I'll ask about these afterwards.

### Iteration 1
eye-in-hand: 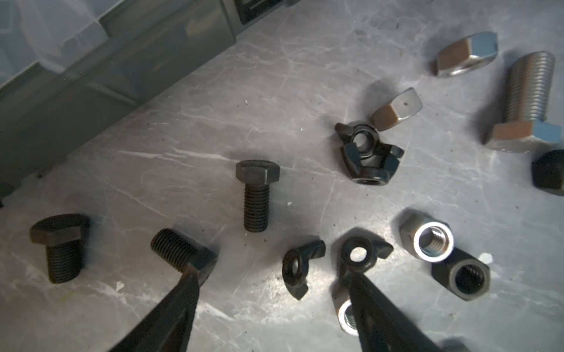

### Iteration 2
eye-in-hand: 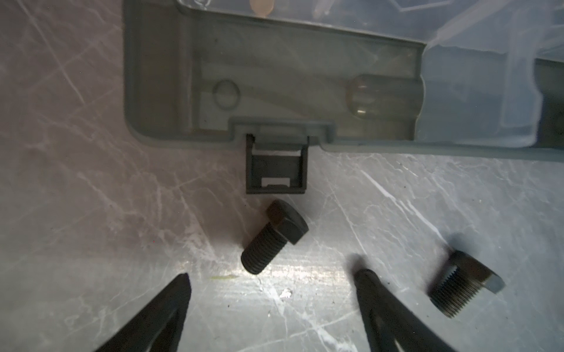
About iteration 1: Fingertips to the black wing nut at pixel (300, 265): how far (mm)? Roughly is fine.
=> 29 millimetres
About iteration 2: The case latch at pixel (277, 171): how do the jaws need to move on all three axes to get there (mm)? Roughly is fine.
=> right: 2 millimetres, then up: 49 millimetres, then forward: 17 millimetres
